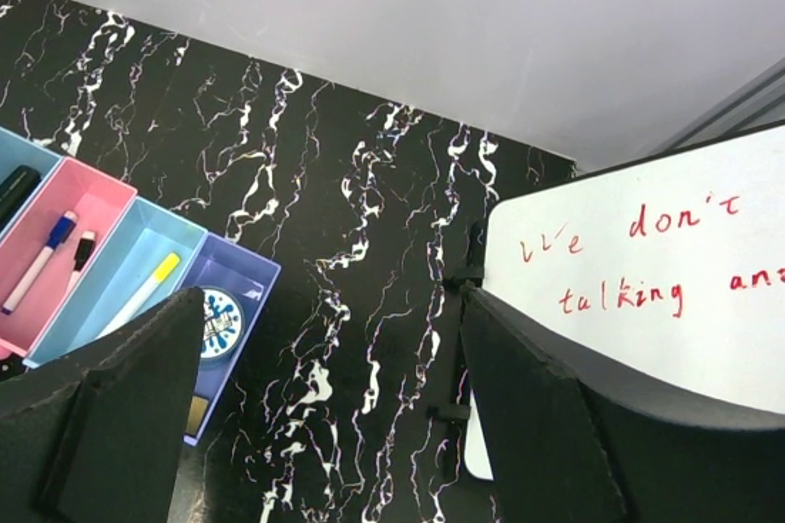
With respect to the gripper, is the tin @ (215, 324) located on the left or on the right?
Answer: Confirmed: left.
